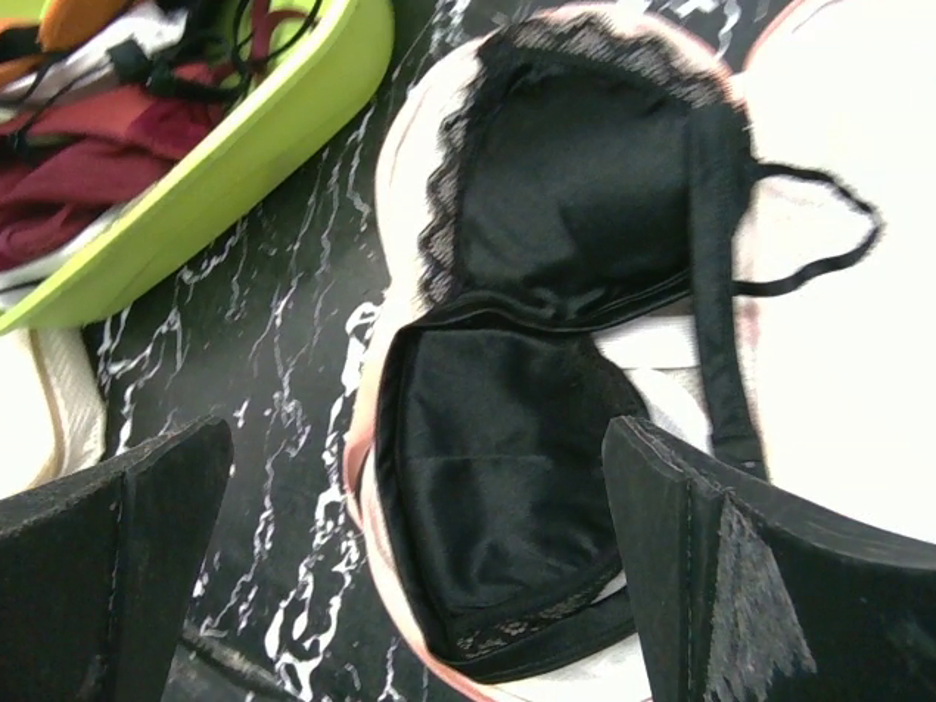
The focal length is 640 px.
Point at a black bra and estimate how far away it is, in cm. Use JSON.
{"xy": [590, 186], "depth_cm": 26.4}
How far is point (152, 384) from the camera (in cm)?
42.1
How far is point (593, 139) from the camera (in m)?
0.269
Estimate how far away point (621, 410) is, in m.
0.251
